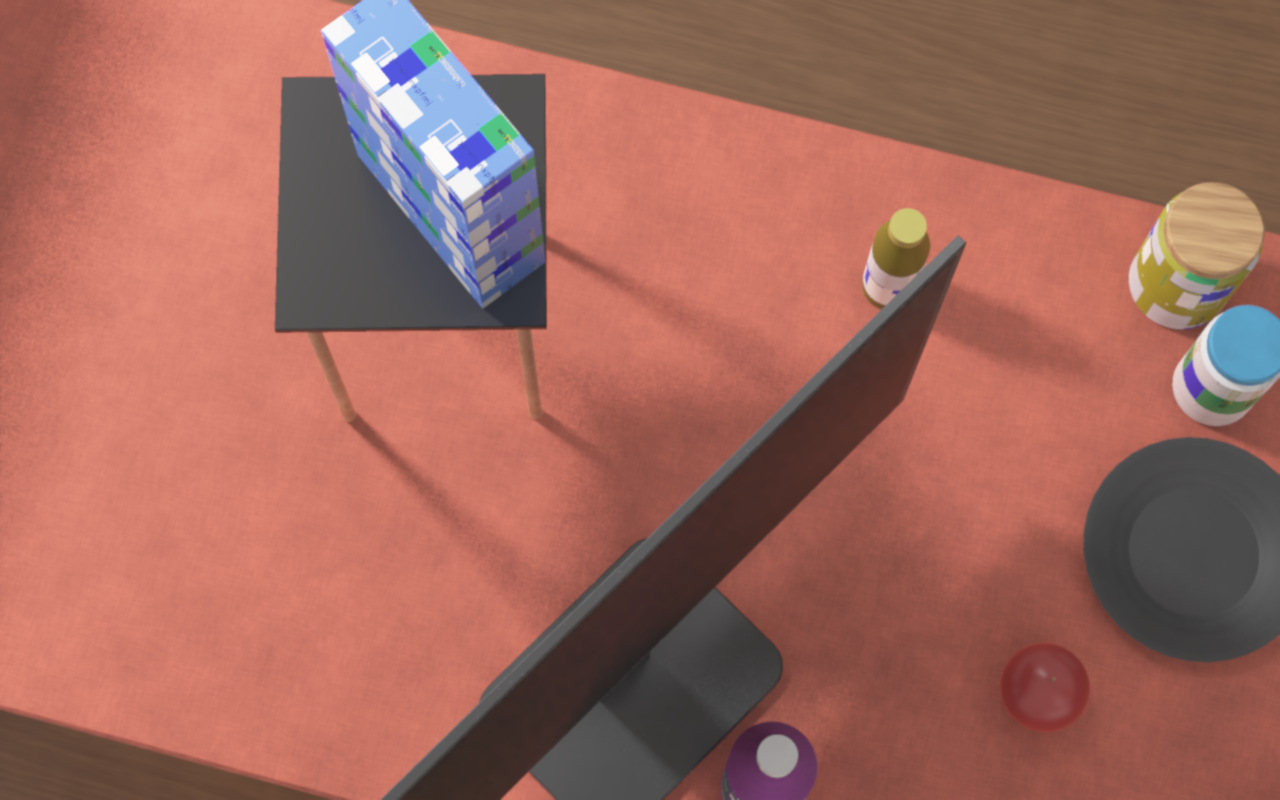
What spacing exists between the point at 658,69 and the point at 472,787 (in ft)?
5.06

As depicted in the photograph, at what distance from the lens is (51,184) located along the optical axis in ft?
6.94

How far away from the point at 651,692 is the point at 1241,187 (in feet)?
4.48

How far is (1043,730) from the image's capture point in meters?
1.95

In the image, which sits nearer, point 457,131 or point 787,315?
point 457,131

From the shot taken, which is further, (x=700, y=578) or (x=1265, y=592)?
(x=1265, y=592)

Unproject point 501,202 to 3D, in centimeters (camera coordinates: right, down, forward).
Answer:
(-9.3, -13.3, 159.7)

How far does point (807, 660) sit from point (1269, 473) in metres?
0.43

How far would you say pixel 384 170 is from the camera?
5.683 feet

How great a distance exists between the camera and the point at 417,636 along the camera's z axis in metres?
2.01

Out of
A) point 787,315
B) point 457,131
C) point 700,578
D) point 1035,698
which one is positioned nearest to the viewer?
point 457,131

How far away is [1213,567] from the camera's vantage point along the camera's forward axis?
2020 millimetres

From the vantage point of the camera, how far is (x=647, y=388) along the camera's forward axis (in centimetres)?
206.6

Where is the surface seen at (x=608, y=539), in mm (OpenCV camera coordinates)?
(-27, 119, 2029)

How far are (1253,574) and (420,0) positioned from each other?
4.853 ft

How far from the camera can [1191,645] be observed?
6.532ft

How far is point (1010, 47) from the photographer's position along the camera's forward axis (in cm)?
305.4
